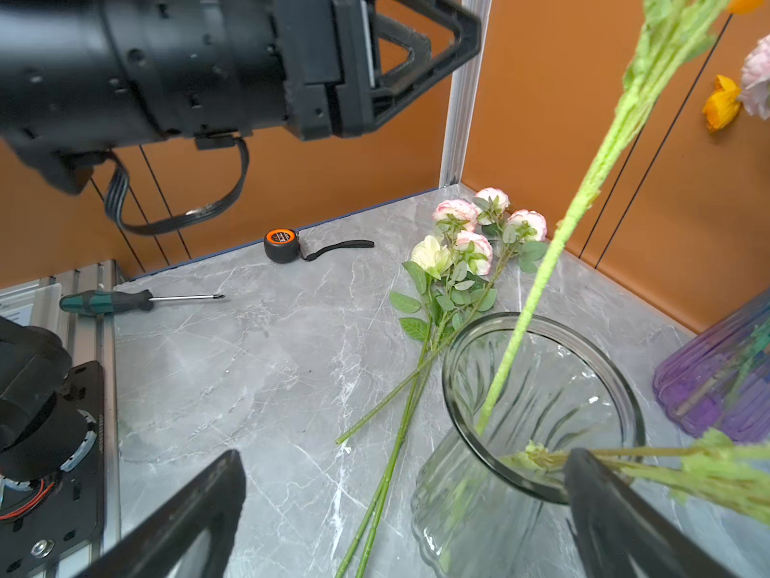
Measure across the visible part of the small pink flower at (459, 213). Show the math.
Real size: about 7.1 cm
Endpoints: (436, 207), (476, 218)
Size in pixels = sqrt((476 - 436)^2 + (218 - 207)^2) = 41 px
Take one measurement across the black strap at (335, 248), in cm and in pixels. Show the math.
Real size: about 13.0 cm
Endpoints: (301, 256), (372, 241)
Size in pixels = sqrt((372 - 301)^2 + (256 - 241)^2) = 73 px
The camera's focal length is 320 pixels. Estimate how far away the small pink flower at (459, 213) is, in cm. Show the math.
Distance from the camera = focal length * real size / size in pixels = 320 * 7.1 / 41 = 55.4 cm
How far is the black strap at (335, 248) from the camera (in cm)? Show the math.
Distance from the camera = focal length * real size / size in pixels = 320 * 13.0 / 73 = 57.0 cm
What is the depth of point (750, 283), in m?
0.45
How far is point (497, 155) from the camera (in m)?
0.74
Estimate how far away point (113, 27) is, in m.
0.12
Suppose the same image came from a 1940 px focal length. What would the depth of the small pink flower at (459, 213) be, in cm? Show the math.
Distance from the camera = focal length * real size / size in pixels = 1940 * 7.1 / 41 = 336.0 cm
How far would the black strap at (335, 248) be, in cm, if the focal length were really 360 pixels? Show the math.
Distance from the camera = focal length * real size / size in pixels = 360 * 13.0 / 73 = 64.1 cm
